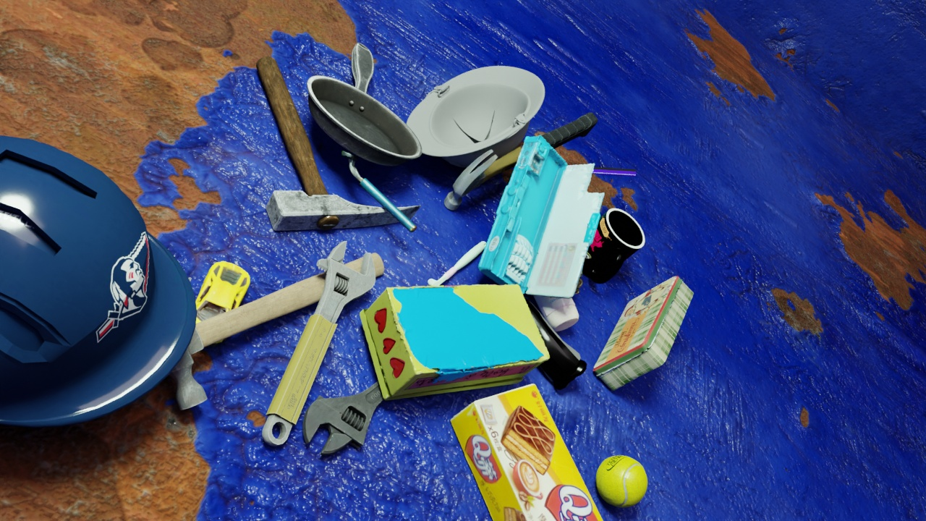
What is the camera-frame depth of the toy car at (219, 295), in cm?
73.3
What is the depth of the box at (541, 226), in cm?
97.5
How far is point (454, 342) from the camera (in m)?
0.797
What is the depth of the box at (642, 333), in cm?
103.7
